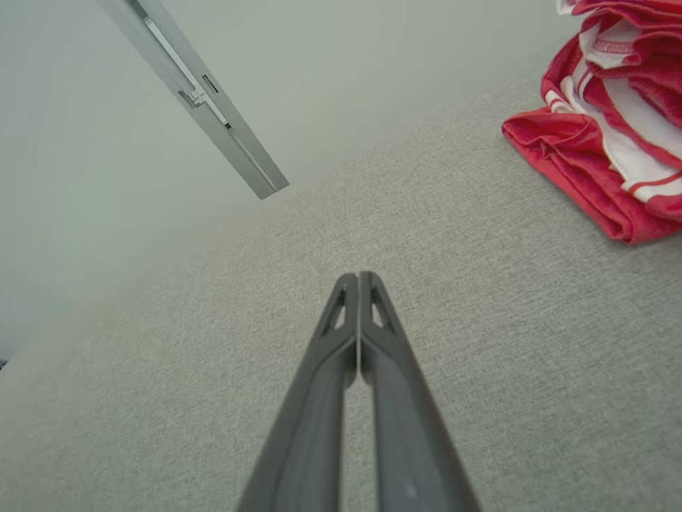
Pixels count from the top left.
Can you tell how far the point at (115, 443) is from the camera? 25.6 cm
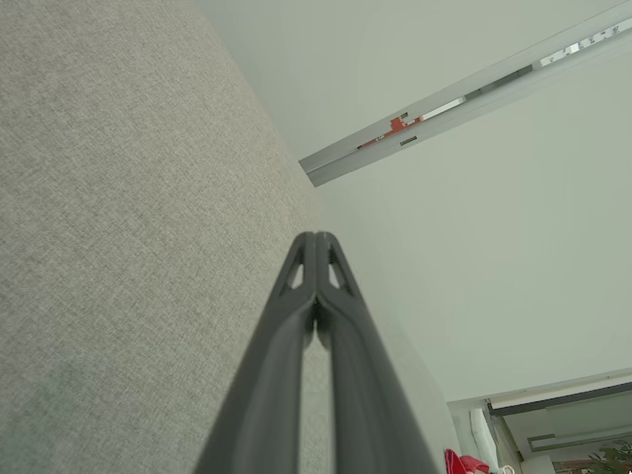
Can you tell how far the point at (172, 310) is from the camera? 19.3 cm
